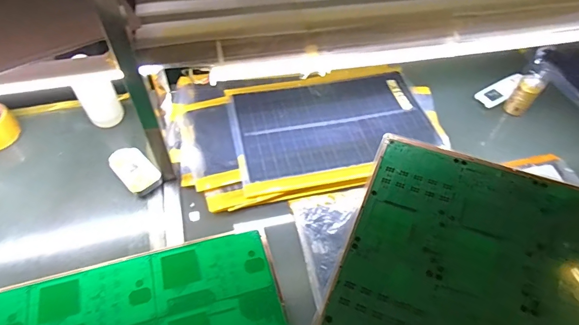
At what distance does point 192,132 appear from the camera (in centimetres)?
84.2

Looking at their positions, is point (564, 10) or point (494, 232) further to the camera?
point (564, 10)

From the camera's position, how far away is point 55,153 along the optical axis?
30.61 inches

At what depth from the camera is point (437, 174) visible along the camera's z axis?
59.1 cm

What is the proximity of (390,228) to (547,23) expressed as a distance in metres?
0.518

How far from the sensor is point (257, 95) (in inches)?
36.34

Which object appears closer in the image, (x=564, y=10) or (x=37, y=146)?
(x=564, y=10)

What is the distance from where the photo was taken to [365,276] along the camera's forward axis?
0.509m

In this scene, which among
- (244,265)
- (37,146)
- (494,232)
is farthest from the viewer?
(37,146)

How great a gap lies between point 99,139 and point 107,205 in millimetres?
163

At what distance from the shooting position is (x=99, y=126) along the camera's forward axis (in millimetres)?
817

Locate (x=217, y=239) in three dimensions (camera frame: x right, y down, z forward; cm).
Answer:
(-13.5, 14.5, 70.4)

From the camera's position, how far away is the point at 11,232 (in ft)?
2.244

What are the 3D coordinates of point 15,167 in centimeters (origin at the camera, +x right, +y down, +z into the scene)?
(-55.9, 1.1, 76.8)

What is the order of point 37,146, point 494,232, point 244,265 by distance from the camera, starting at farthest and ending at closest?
point 37,146 → point 244,265 → point 494,232

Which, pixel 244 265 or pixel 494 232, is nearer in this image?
pixel 494 232

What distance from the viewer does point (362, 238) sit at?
1.765 feet

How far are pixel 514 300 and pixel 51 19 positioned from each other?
86.7 cm

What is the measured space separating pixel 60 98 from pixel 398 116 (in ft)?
2.529

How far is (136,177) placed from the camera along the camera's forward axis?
739mm

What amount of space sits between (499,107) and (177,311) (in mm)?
893

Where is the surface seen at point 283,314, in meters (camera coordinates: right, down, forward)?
(-0.009, 0.255, 0.630)

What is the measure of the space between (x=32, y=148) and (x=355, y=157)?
0.686 meters
